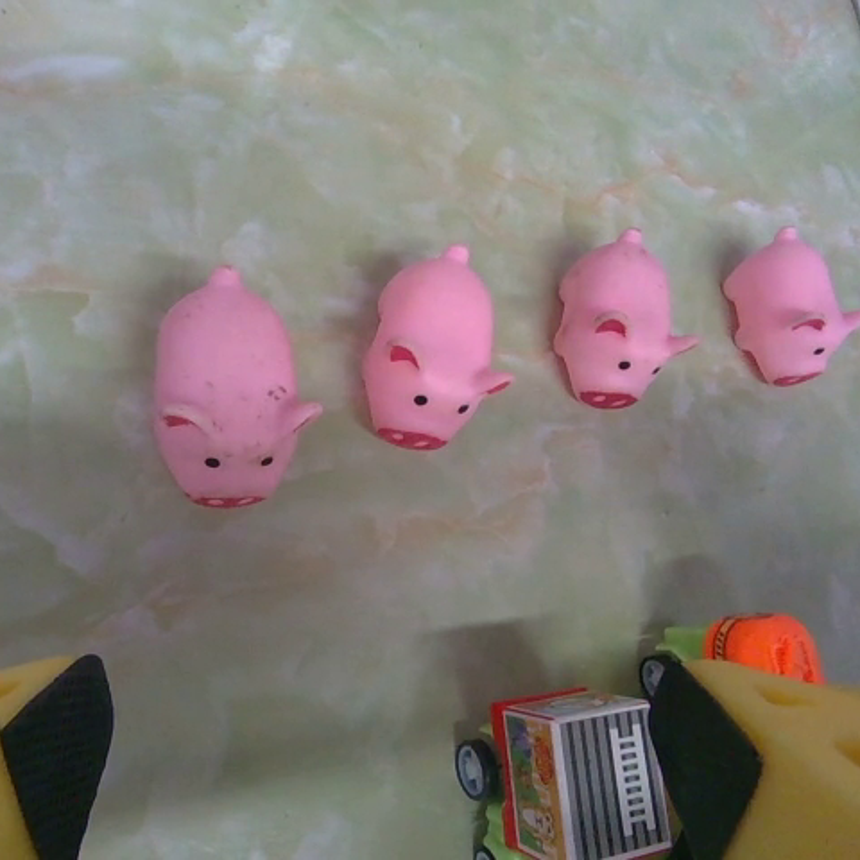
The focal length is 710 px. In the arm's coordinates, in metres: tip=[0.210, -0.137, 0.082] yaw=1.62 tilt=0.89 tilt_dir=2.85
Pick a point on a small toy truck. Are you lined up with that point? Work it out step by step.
Small toy truck: pixel (565, 778)
Where the gripper would land if it went straight down: (264, 651)
Gap right in the picture ≈ 0.053 m
Gap up in the picture ≈ -0.024 m
Picture right, in the arm's axes = (cos(yaw), sin(yaw)) = (cos(1.62), sin(1.62)) = (-0.049, 0.999)
Picture up, in the arm's axes = (-sin(yaw), cos(yaw)) = (-0.999, -0.049)
Move = gap right · picture right + gap up · picture up = 0.053 · (-0.049, 0.999) + (-0.024) · (-0.999, -0.049) = (0.021, 0.054) m
New position = tip + move = (0.210, -0.137) + (0.021, 0.054) = (0.231, -0.083) m
Distance to move = √(0.021² + 0.054²) = 0.058 m
Lined up (within 0.02 m)? 0.058 ≥ 0.02, so no
